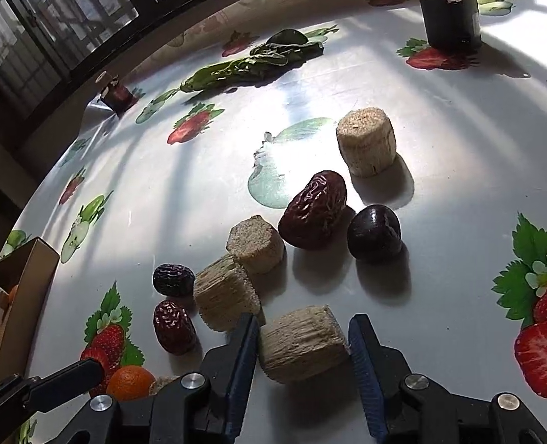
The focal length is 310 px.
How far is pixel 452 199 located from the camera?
140 millimetres

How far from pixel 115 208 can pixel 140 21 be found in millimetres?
1335

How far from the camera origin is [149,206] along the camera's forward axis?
0.262 m

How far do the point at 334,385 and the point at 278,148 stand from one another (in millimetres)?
170

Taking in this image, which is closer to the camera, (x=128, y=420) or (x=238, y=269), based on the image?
(x=128, y=420)

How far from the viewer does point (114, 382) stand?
12.9 centimetres

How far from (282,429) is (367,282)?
0.076 metres

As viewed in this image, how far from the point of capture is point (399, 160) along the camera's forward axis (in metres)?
0.172

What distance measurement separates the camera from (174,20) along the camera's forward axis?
1.024 meters

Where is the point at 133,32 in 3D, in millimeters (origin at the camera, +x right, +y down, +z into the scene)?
(-674, -894, 1171)

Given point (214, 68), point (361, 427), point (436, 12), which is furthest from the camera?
point (214, 68)

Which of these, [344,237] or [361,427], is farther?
[344,237]

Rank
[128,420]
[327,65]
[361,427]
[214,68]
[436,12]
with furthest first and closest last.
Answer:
[214,68] > [327,65] > [436,12] > [361,427] > [128,420]

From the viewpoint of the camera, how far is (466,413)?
0.060 metres

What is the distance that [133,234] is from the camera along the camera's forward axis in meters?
0.247

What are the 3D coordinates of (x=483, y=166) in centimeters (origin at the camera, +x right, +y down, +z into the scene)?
(11.5, -3.3, 14.3)

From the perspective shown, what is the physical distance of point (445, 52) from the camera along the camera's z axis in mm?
233

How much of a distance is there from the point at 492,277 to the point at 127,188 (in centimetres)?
32.8

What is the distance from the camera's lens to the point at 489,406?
60 millimetres

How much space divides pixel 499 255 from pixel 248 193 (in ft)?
0.515

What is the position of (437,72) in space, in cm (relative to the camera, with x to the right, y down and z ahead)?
(13.4, -12.9, 21.5)

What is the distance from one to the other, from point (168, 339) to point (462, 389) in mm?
137

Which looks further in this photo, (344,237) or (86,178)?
(86,178)
